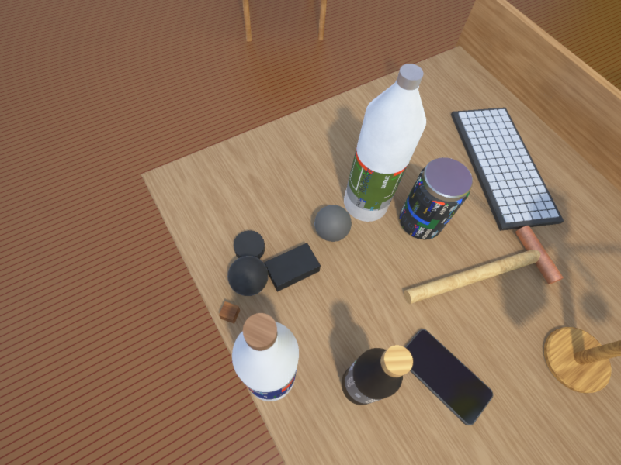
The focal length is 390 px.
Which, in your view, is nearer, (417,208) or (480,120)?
(417,208)

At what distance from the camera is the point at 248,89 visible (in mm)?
1878

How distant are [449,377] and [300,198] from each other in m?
0.408

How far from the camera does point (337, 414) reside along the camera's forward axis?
58.8cm

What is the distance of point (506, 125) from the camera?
858 mm

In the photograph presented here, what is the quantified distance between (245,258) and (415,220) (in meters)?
0.303

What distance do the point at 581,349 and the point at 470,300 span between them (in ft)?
0.610

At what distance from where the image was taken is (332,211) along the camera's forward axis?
674 millimetres

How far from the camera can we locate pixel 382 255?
0.714 metres

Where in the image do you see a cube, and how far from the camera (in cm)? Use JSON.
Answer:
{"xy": [229, 312], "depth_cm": 62.5}

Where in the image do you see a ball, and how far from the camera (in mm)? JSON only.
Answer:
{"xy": [248, 276], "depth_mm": 613}

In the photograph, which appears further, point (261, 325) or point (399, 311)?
point (399, 311)

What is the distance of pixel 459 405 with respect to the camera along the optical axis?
1.954ft

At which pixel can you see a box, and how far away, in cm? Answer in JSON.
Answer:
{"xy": [292, 266], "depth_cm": 66.2}

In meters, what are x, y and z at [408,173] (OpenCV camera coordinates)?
(0.203, -0.123, 0.804)

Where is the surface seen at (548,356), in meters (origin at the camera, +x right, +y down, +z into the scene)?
(0.389, 0.203, 0.635)

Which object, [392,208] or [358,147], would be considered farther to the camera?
[392,208]

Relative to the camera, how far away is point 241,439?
1197mm

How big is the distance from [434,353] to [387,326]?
84mm

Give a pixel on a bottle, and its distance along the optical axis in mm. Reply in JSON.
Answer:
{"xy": [386, 146], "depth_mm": 553}

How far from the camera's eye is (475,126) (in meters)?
0.852
